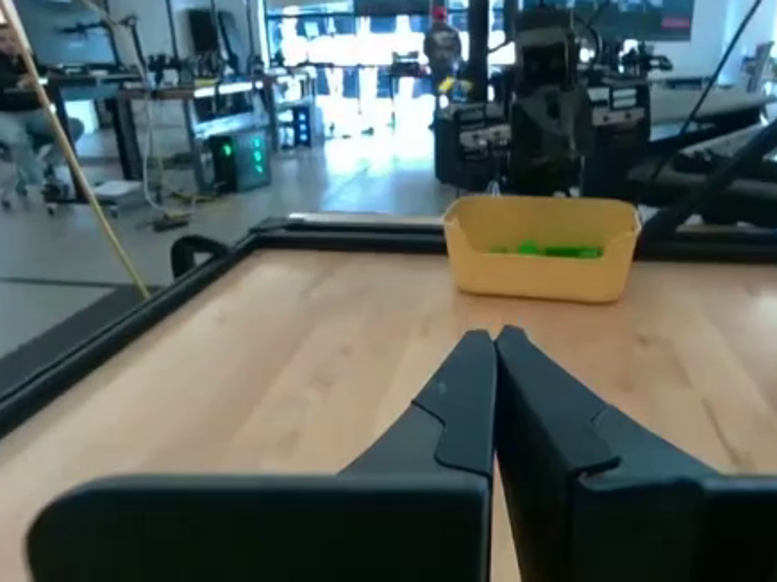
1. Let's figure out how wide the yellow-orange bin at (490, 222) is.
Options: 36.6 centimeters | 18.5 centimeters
18.5 centimeters
